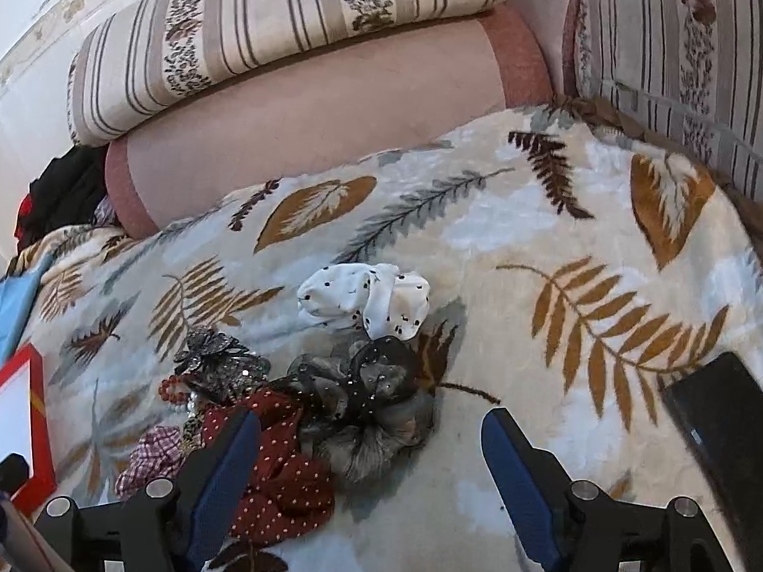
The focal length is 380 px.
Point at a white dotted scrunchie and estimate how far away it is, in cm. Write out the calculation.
Pixel: (365, 299)
Opposite edges: (297, 299), (429, 302)
Size in pixels = sqrt((429 - 297)^2 + (302 - 299)^2) = 132 px
Real size ≈ 8.8 cm
Depth = focal length * real size / size in pixels = 380 * 8.8 / 132 = 25.3 cm
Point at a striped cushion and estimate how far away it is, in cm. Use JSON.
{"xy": [285, 10], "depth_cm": 39.4}
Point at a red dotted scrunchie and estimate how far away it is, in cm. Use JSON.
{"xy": [285, 479], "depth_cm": 17.3}
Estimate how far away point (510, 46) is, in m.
0.460
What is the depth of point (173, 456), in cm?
21.7
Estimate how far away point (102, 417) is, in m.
0.286
